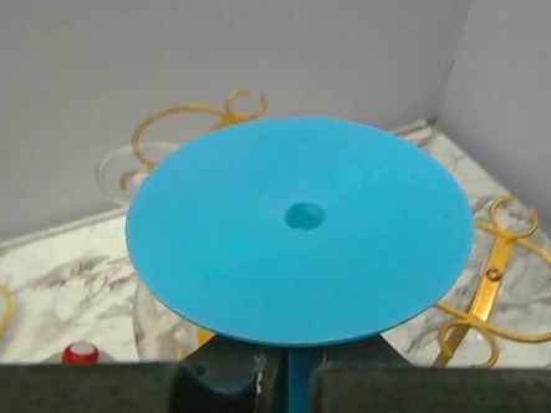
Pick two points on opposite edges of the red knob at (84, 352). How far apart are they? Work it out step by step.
Actual size ≈ 3.4 cm
Endpoints: (64, 352), (98, 352)
Size in pixels = 98 - 64 = 34 px
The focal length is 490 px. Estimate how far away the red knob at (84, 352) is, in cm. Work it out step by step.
Distance = focal length * actual size / size in pixels = 490 * 3.4 / 34 = 49.0 cm
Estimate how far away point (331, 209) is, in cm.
10.8
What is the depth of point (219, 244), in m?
0.10
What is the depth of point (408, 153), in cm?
12.2
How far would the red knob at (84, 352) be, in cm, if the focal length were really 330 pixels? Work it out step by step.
Distance = focal length * actual size / size in pixels = 330 * 3.4 / 34 = 33.0 cm
